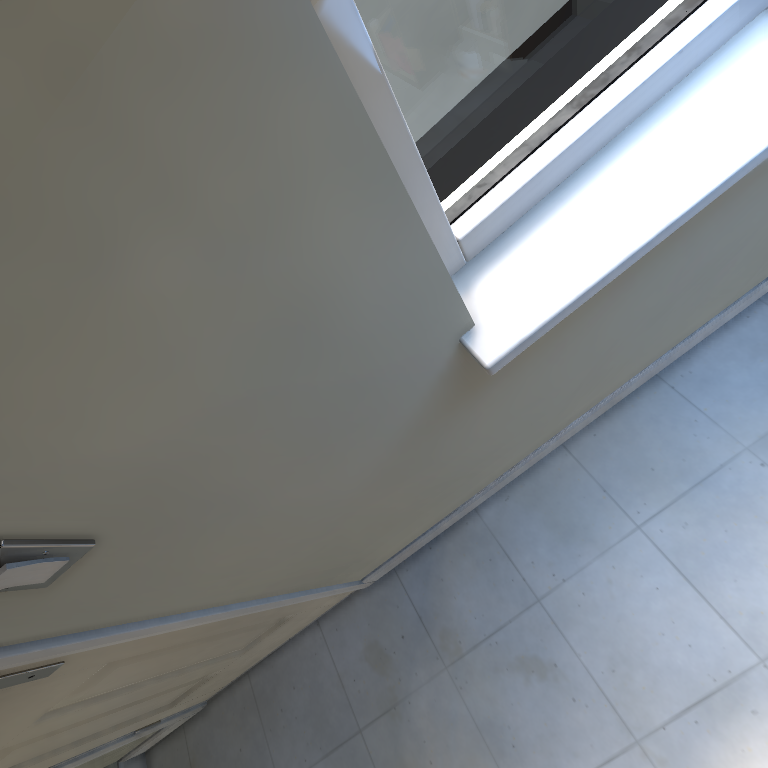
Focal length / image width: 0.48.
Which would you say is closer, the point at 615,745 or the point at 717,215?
the point at 717,215

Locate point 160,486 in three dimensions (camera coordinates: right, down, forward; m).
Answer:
(-0.246, 0.113, 0.433)

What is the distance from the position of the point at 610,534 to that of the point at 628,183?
1014 millimetres

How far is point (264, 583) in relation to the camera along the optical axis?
84.8 cm

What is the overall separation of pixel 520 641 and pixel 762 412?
0.94 metres

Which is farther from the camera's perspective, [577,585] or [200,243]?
[577,585]

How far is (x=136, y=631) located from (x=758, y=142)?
3.592ft

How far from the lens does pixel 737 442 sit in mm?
1090

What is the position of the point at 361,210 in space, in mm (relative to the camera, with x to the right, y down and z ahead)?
(-18, -137, 310)

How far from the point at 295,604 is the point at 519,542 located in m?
0.70

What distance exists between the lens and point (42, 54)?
0.17 metres

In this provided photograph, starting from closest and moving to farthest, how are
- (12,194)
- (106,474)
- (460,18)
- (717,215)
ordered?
(12,194), (106,474), (717,215), (460,18)

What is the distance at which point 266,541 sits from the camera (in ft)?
2.26

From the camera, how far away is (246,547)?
2.182 ft

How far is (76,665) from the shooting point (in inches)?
26.45

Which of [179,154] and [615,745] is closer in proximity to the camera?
[179,154]

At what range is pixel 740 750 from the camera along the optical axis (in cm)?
90.5

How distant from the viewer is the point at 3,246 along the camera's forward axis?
21.5 cm

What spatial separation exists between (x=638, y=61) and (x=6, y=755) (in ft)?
5.48

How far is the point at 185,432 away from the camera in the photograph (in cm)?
39.1

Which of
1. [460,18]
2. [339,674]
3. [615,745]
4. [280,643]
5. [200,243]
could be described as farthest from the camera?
[460,18]

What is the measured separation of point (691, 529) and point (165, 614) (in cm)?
128.1

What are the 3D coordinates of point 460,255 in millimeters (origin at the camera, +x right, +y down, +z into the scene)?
(104, -174, 534)
